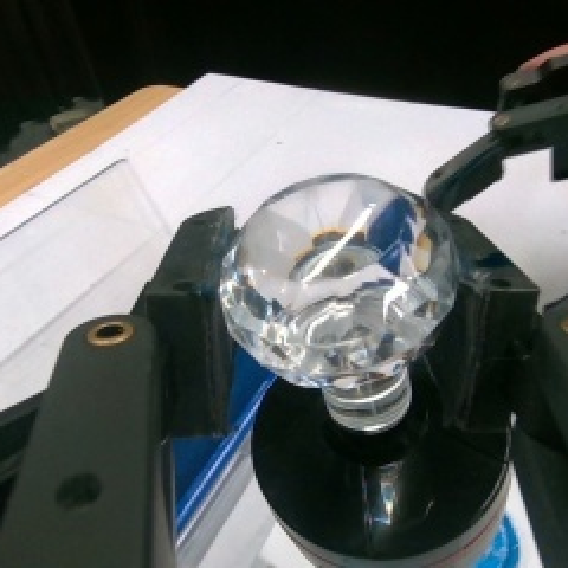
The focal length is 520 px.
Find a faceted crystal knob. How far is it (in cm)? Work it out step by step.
Pixel: (339, 261)
Edges: (232, 247), (432, 333)
Size in pixels = √((432 − 232)² + (333 − 247)²) = 218 px
Real size ≈ 3.6 cm
Depth = focal length × real size ÷ size in pixels = 520 × 3.6 ÷ 218 = 8.6 cm
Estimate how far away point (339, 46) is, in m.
0.943
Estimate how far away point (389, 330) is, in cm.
7.9
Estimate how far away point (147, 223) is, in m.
0.311
